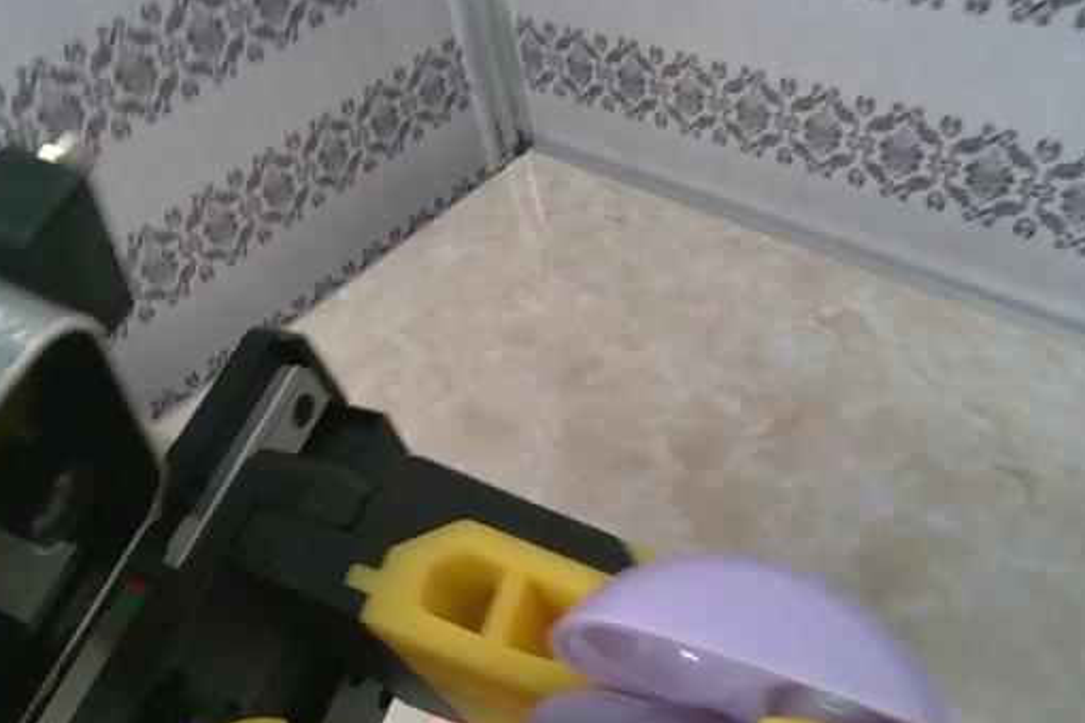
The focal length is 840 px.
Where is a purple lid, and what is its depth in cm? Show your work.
Position in the image: (743, 639)
Endpoints: (590, 595), (938, 700)
Size in pixels = sqrt((938 - 590)^2 + (700 - 595)^2) = 363 px
Real size ≈ 4.0 cm
Distance = focal length * real size / size in pixels = 840 * 4.0 / 363 = 9.3 cm
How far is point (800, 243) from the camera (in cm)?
64.6
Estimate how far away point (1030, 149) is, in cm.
50.3
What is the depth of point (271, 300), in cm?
75.6
